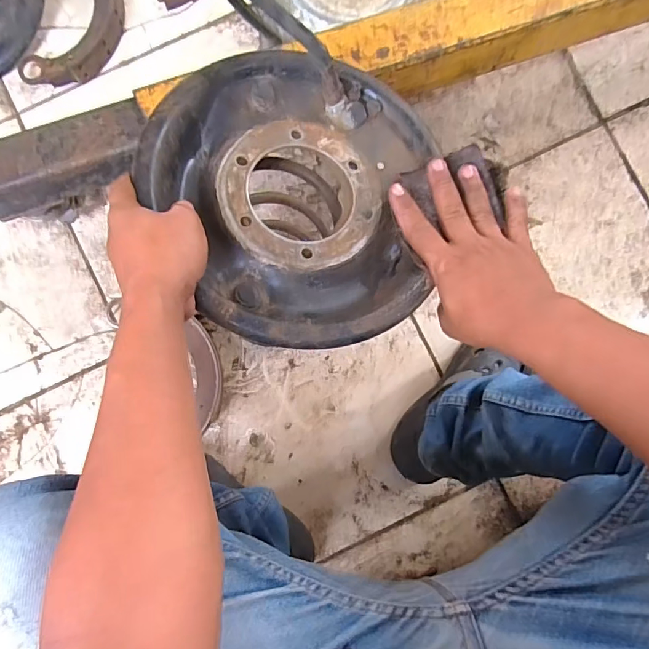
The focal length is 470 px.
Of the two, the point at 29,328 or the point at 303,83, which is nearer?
the point at 303,83

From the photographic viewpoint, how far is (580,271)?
0.752m

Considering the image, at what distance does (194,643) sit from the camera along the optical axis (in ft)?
0.646

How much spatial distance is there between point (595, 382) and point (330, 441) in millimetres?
434

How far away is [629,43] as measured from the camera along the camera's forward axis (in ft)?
2.678

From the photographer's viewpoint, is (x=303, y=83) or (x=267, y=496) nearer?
(x=303, y=83)

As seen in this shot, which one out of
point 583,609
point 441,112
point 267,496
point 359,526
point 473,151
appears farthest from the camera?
point 441,112

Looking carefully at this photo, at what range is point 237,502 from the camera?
0.476 meters

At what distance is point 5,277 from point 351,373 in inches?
21.06

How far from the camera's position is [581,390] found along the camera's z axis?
30.2cm

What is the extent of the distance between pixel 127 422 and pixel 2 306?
1.845 feet

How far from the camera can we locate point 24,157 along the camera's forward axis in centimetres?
53.7

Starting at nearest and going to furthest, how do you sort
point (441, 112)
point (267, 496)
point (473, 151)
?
point (473, 151) < point (267, 496) < point (441, 112)

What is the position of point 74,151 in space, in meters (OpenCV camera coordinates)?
(-0.297, -0.199, 0.552)

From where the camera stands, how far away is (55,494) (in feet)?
0.855

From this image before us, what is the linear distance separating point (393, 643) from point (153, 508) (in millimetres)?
207

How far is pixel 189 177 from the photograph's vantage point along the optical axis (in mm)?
413

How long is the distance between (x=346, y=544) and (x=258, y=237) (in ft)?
1.560

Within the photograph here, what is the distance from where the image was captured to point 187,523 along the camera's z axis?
225mm

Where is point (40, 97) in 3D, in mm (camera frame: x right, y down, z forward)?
(-430, -335, 713)

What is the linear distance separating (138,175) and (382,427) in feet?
1.558

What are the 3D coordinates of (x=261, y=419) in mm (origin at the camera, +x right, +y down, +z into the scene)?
(-97, 144, 671)

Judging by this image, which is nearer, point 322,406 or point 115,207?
point 115,207
